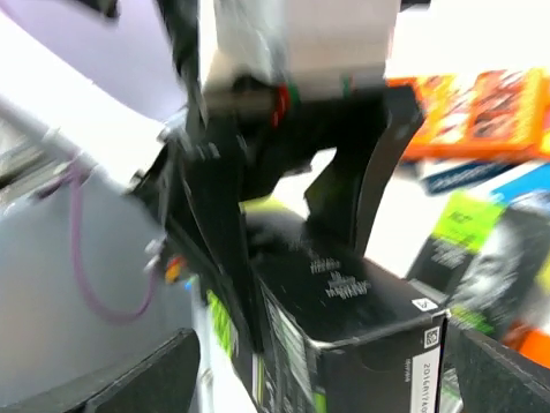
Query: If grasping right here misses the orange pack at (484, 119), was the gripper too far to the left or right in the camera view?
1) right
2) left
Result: 2
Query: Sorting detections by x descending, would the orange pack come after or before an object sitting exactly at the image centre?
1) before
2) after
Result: 1
